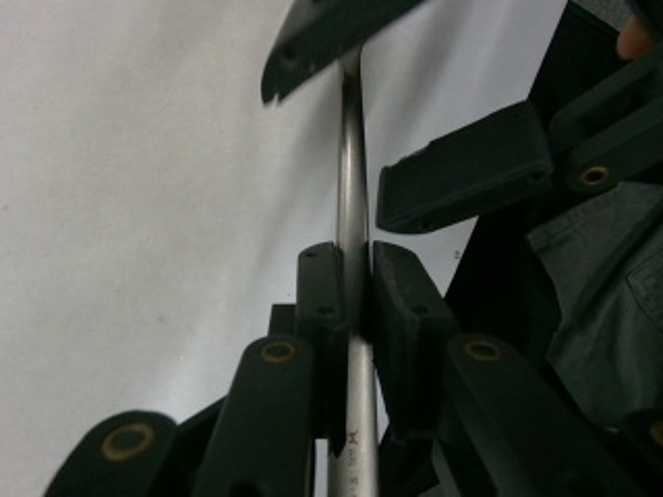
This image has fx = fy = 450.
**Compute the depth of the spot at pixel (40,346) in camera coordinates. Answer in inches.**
The spot at pixel (40,346) sits about 5.2 inches away.

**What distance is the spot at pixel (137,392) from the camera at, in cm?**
Estimated at 14.1 centimeters.

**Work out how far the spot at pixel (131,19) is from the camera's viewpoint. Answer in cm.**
Approximately 13.8 centimeters.

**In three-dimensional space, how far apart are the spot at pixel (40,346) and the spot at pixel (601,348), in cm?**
Approximately 27.0 centimeters.

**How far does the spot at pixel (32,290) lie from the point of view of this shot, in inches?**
Its depth is about 5.2 inches.

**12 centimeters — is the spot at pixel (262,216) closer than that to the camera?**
no

